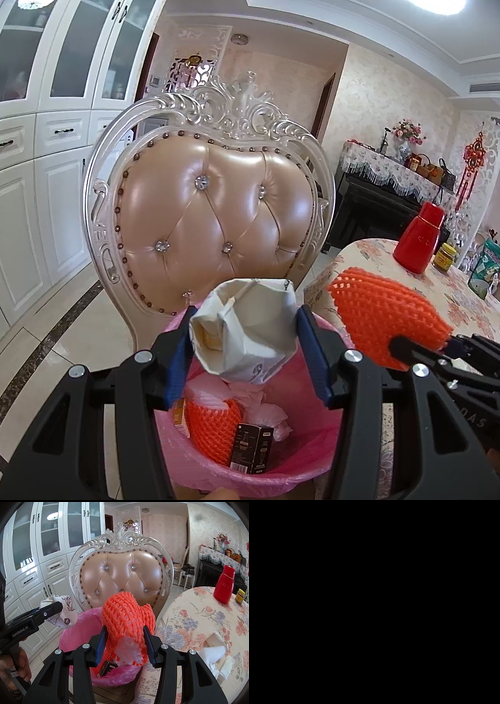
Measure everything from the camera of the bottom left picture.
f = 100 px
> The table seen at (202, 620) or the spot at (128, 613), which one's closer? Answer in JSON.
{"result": "spot at (128, 613)"}
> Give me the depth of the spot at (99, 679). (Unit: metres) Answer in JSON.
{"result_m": 0.139}
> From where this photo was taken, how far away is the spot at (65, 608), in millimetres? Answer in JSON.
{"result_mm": 150}
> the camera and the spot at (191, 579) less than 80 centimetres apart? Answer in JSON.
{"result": false}
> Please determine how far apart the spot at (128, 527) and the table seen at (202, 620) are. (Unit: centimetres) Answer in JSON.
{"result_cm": 342.0}
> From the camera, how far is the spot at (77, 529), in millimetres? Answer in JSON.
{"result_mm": 885}
